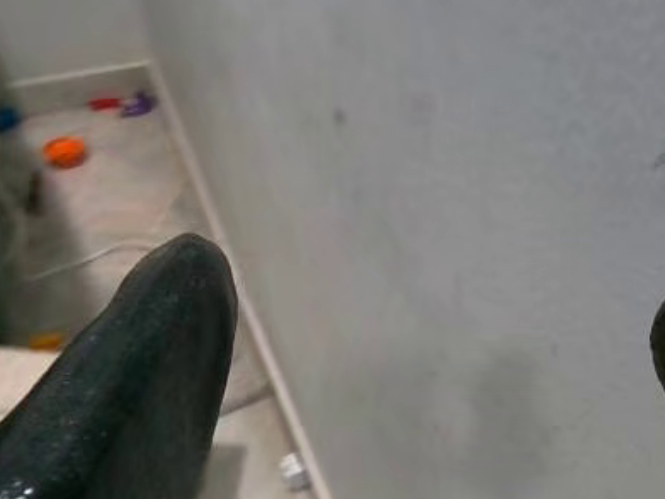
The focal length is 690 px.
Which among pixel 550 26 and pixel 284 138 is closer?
pixel 550 26

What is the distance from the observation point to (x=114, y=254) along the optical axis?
1.350 metres

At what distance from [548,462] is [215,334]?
0.209 meters

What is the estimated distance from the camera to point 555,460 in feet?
0.840

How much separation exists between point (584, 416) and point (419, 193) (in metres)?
0.132

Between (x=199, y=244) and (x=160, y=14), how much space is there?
119.7cm

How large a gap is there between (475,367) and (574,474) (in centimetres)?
7.4

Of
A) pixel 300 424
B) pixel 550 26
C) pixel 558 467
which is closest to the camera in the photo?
pixel 550 26

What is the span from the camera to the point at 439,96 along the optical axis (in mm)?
272

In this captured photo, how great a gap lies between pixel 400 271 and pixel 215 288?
28.0 centimetres

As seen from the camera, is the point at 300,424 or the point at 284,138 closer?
the point at 284,138

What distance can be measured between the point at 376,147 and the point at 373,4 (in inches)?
2.81

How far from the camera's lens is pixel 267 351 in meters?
1.031

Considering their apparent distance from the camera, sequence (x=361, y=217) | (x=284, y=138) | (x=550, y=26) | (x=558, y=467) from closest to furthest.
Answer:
1. (x=550, y=26)
2. (x=558, y=467)
3. (x=361, y=217)
4. (x=284, y=138)

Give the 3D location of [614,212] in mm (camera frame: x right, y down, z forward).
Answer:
(79, -11, 186)

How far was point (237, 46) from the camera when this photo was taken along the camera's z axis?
0.637m

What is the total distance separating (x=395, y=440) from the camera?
1.543ft

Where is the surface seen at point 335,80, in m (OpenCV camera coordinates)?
(0.003, -0.094, 0.390)

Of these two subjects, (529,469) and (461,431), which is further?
(461,431)

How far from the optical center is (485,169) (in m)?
0.250

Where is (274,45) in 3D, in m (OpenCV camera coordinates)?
(-0.040, -0.145, 0.503)

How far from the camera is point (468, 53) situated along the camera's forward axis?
0.242m

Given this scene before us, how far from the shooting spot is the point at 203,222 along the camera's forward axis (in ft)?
4.583
